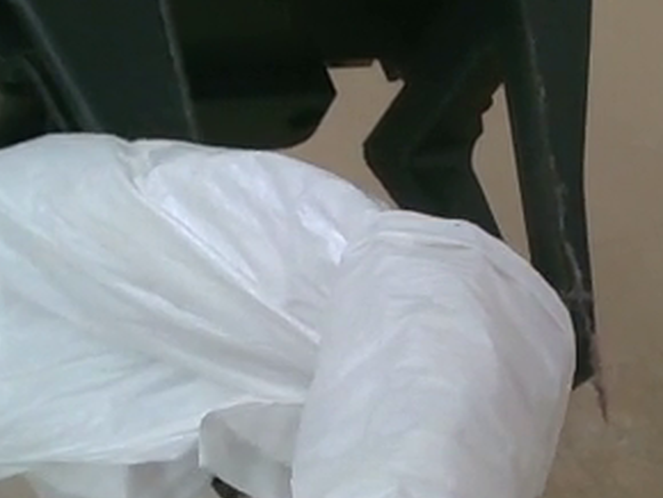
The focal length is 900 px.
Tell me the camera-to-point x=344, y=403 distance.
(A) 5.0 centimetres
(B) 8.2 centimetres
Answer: B
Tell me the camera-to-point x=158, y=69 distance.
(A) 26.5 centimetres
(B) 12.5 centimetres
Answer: B
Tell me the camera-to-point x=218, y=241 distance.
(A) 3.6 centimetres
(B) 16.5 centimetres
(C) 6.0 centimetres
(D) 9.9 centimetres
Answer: D
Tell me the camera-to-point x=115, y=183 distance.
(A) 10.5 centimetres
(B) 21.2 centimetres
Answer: A
